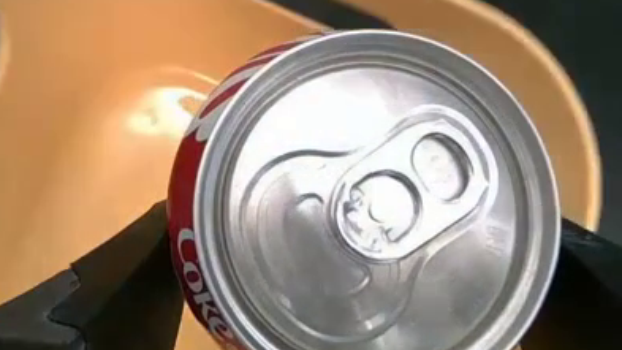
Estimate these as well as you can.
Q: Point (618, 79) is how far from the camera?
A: That's 29.2 cm.
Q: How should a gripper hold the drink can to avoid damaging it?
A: Grip it around its sides with gentle, even pressure so the thin metal doesn't dent.
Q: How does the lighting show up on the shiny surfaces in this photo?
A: It makes bright reflections on the metal lid and a glossy highlight on the orange surface.
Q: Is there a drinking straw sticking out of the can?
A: No, there isn't one.
